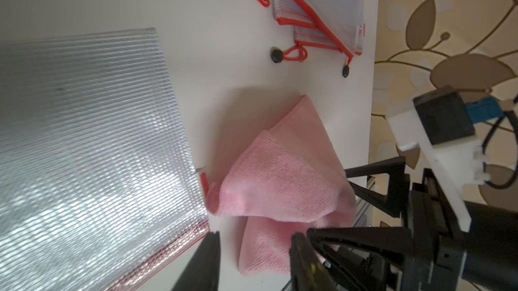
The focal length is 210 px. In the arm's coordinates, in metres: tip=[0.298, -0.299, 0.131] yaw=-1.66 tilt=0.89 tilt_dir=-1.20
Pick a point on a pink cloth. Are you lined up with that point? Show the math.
Pink cloth: at (281, 180)
Where the gripper would land if lowered straight down: (152, 179)
Gap right in the picture ≈ 0.087 m
Gap up in the picture ≈ -0.010 m
Picture right, in the arm's axes = (cos(yaw), sin(yaw)) = (cos(-1.66), sin(-1.66)) = (-0.089, -0.996)
Picture up, in the arm's axes = (-sin(yaw), cos(yaw)) = (0.996, -0.089)
Move = gap right · picture right + gap up · picture up = 0.087 · (-0.089, -0.996) + (-0.010) · (0.996, -0.089) = (-0.018, -0.086) m
Target = tip + move = (0.298, -0.299) + (-0.018, -0.086) = (0.280, -0.385) m
Length of the move = √((-0.018)² + (-0.086)²) = 0.088 m
Lined up (within 0.02 m)? 0.088 ≥ 0.02, so no
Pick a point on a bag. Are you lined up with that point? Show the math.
Bag: at (68, 147)
Where the gripper would land if lowered straight down: (152, 179)
Gap right in the picture ≈ -0.049 m
Gap up in the picture ≈ 0.033 m
Picture right, in the arm's axes = (cos(yaw), sin(yaw)) = (cos(-1.66), sin(-1.66)) = (-0.089, -0.996)
Picture up, in the arm's axes = (-sin(yaw), cos(yaw)) = (0.996, -0.089)
Move = gap right · picture right + gap up · picture up = -0.049 · (-0.089, -0.996) + 0.033 · (0.996, -0.089) = (0.037, 0.046) m
Target = tip + move = (0.298, -0.299) + (0.037, 0.046) = (0.335, -0.253) m
Length of the move = √(0.037² + 0.046²) = 0.059 m
Lined up (within 0.02 m)? 0.059 ≥ 0.02, so no
